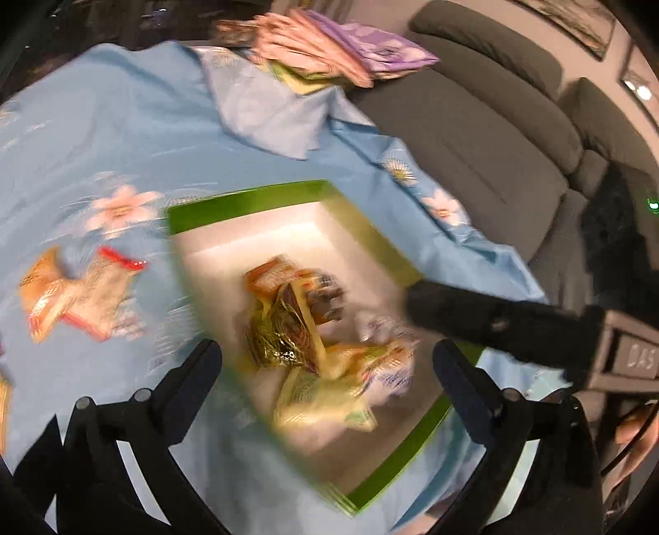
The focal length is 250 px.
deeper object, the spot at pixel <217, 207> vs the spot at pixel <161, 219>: spot at pixel <161, 219>
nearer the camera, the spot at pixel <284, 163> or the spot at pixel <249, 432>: spot at pixel <249, 432>
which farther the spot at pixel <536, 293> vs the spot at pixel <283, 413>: spot at pixel <536, 293>
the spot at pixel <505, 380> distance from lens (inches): 12
